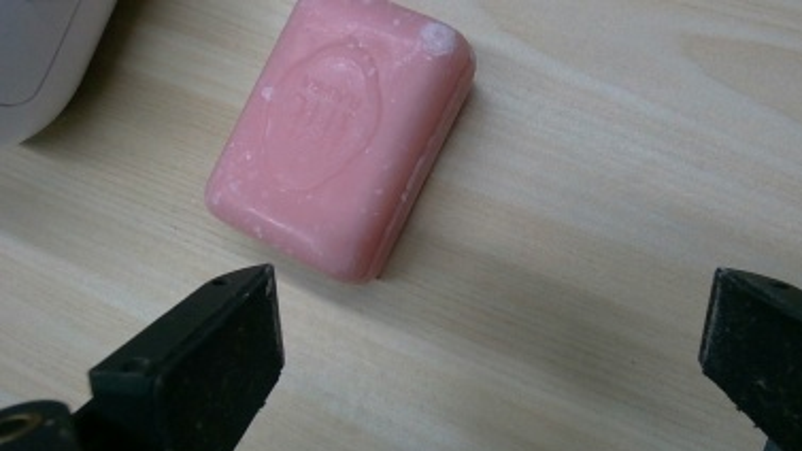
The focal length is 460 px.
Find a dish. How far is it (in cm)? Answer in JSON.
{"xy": [43, 52], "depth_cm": 14.2}
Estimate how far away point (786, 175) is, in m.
0.135
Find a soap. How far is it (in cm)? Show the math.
Location: (343, 132)
Endpoints: (255, 84), (429, 170)
Span in the image = √((429 - 255)² + (170 - 84)²) = 194 px
Physical span ≈ 5.6 cm
Distance from the camera = focal length · physical span / span in the image = 460 · 5.6 / 194 = 13.3 cm
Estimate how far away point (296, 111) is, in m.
0.129
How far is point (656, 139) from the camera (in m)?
0.142
